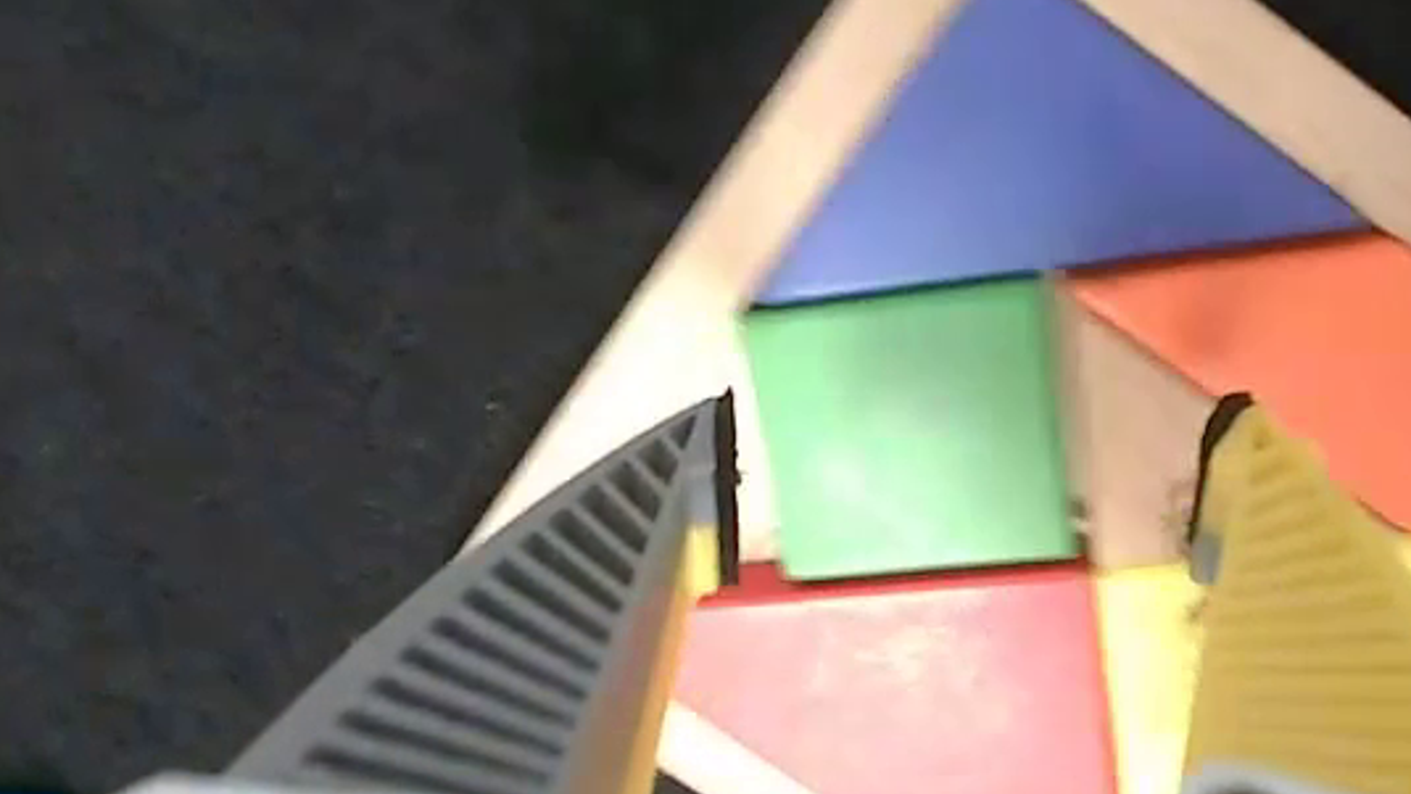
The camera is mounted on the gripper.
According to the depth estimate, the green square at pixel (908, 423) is 14.0 cm from the camera.
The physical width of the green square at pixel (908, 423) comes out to 3.4 cm.
